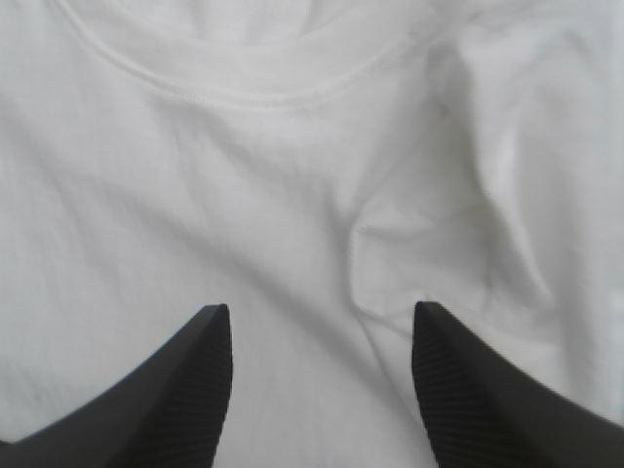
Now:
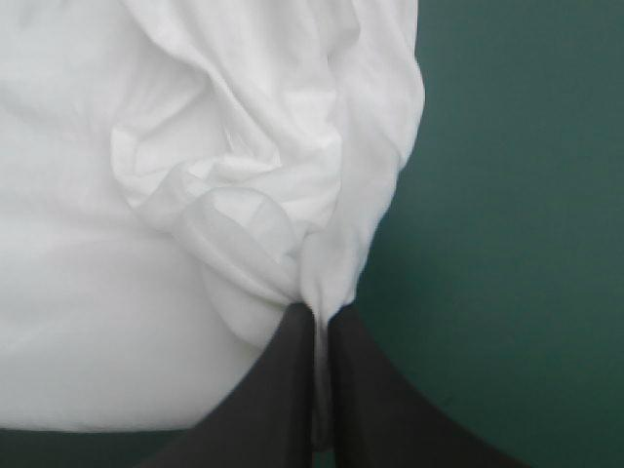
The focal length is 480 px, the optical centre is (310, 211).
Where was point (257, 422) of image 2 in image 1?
on the gripper
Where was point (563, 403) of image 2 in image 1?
out of view
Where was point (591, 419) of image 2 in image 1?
out of view
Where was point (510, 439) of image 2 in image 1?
out of view
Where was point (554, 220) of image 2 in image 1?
out of view
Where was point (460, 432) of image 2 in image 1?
on the gripper
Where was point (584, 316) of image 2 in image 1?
out of view
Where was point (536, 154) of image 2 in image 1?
out of view
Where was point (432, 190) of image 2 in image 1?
out of view
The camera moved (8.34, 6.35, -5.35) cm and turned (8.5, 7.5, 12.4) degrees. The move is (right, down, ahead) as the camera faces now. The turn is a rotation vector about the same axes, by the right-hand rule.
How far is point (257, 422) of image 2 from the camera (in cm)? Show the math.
Match in image 1: it moves with the camera, so can't triangulate
Depth by eye ≈ 7.0 cm
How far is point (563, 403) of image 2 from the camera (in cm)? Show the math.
Match in image 1: out of view, so can't triangulate
Depth by eye ≈ 23.3 cm
